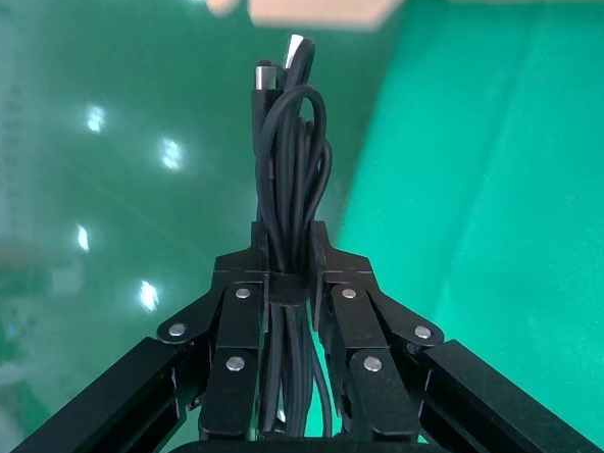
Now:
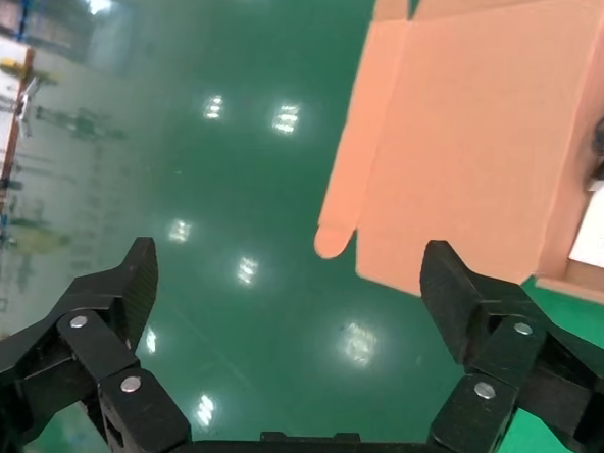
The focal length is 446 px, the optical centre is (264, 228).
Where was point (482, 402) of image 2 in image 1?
on the gripper
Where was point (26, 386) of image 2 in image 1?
on the gripper
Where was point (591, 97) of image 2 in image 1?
out of view
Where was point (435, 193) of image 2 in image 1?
out of view
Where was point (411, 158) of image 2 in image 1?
out of view
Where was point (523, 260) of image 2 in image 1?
out of view
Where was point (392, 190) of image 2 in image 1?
out of view
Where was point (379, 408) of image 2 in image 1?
hidden
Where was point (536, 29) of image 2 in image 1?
out of view
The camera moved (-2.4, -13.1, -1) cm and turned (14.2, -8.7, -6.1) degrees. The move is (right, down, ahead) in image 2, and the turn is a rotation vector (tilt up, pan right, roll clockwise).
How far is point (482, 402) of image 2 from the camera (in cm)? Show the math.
In image 1: it moves with the camera, so can't triangulate
Depth by eye ≈ 8.4 cm
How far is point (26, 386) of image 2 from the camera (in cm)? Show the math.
In image 1: it moves with the camera, so can't triangulate
Depth by eye ≈ 9.9 cm
